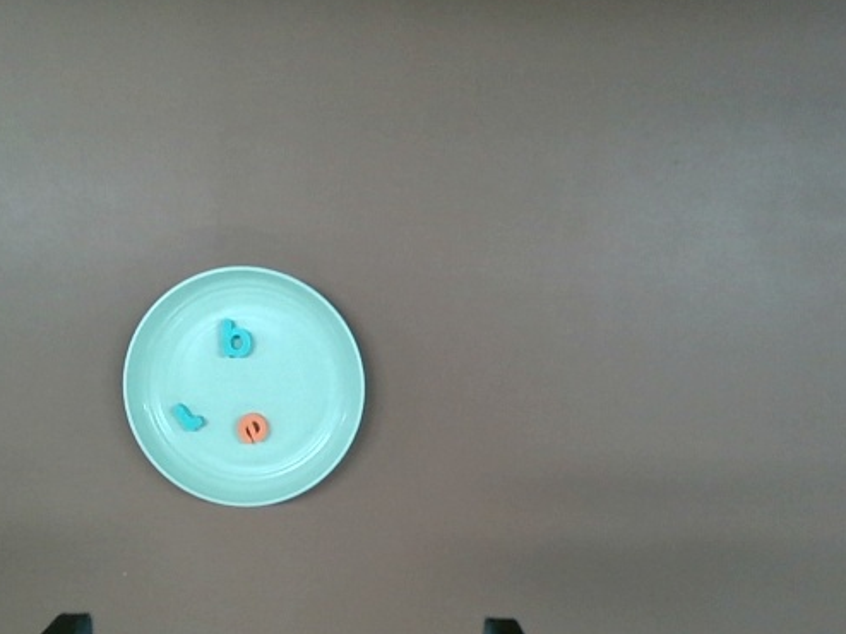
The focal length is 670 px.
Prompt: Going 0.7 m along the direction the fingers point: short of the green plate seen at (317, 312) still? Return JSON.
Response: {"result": false}

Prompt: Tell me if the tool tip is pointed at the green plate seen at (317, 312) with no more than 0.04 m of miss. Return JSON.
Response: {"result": false}

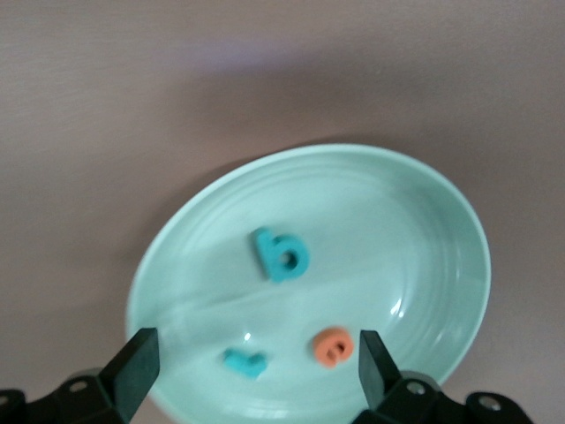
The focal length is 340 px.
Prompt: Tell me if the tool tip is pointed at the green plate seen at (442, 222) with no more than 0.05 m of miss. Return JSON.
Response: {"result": false}

